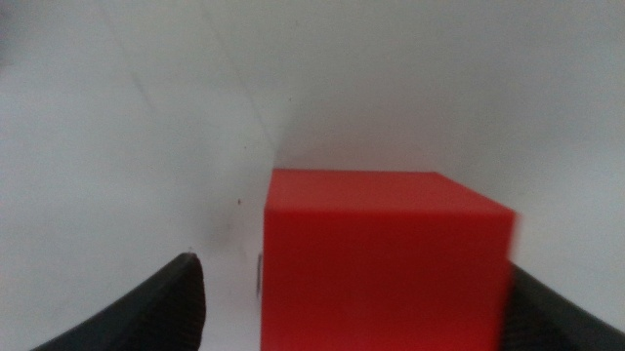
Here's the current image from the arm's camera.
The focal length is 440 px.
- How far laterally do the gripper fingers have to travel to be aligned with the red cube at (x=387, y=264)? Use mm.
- Right by 10 mm
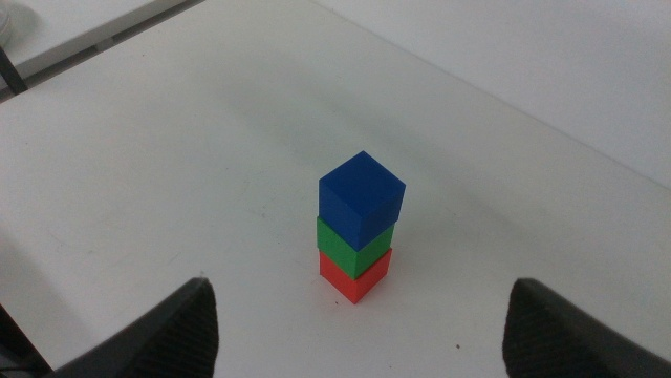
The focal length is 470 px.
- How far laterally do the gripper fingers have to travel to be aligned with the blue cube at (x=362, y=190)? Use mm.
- Right by 15 mm
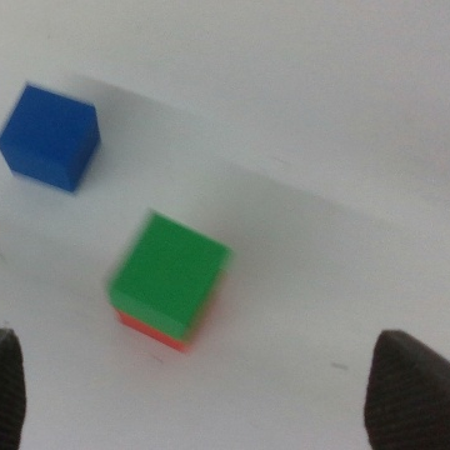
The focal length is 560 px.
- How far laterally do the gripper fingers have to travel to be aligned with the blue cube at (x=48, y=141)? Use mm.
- Left by 81 mm
